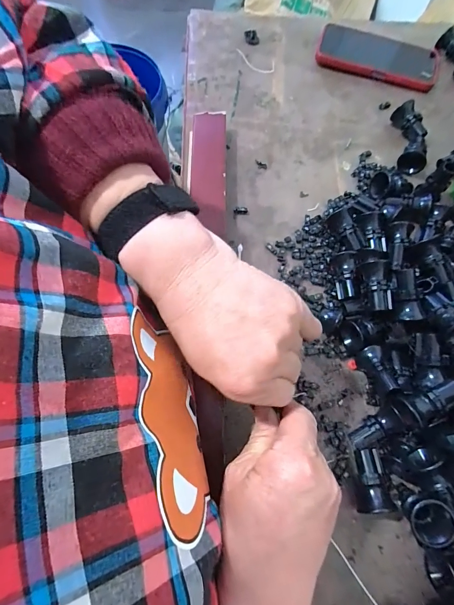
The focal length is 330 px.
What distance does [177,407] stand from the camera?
8.02 inches

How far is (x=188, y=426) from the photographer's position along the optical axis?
21.0cm

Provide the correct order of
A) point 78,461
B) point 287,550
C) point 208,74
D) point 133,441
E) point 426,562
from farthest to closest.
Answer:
point 208,74, point 426,562, point 287,550, point 133,441, point 78,461

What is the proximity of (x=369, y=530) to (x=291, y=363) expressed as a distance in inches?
6.97

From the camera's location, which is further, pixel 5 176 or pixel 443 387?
pixel 443 387

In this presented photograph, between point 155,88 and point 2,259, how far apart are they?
36.64 inches

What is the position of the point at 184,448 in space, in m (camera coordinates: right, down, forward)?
(-0.025, 0.085, 0.195)

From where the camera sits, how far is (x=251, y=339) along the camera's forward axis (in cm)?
19.1

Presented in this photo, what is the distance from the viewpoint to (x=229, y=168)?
1.293ft

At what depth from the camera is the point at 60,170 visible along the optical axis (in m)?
0.189

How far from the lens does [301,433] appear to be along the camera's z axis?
206 mm

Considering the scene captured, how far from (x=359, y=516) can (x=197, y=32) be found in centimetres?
61.6

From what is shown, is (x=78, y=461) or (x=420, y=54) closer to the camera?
(x=78, y=461)

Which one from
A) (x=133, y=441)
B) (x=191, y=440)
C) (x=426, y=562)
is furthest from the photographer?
(x=426, y=562)

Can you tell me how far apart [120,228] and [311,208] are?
0.252 meters

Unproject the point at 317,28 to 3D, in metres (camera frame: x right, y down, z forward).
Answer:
(0.132, -0.398, 0.483)

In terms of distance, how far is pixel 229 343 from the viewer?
7.53 inches

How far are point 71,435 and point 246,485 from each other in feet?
0.355

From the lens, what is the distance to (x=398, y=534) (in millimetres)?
274

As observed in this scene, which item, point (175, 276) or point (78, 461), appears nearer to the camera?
point (78, 461)

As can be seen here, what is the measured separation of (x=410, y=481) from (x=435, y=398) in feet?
0.267

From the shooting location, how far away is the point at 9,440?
12.2 cm

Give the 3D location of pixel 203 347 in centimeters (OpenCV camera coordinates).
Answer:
(-1.4, 2.6, 19.5)
